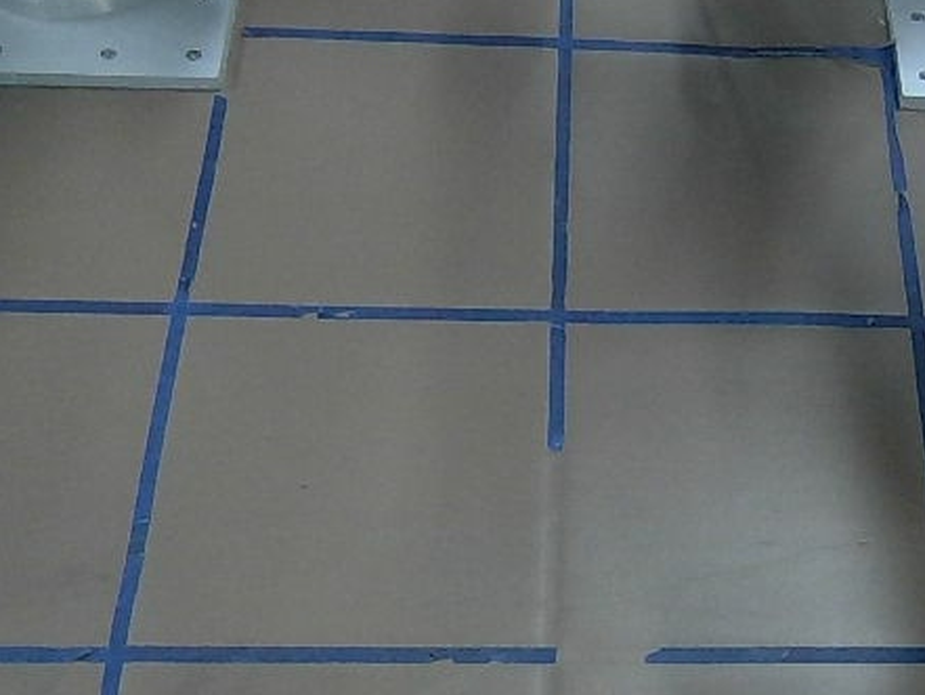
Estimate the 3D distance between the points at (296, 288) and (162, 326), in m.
0.09
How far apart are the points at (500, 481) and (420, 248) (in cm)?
18.9
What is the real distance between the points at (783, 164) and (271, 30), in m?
0.40
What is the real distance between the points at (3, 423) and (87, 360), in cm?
6.4
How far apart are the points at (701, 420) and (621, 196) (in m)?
0.19
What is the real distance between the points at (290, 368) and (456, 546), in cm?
16.9
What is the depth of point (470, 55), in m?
1.08
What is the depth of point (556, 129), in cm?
104.5
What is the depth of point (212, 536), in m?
0.88
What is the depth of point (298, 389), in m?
0.94
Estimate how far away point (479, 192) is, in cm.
101.6
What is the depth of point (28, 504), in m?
0.89
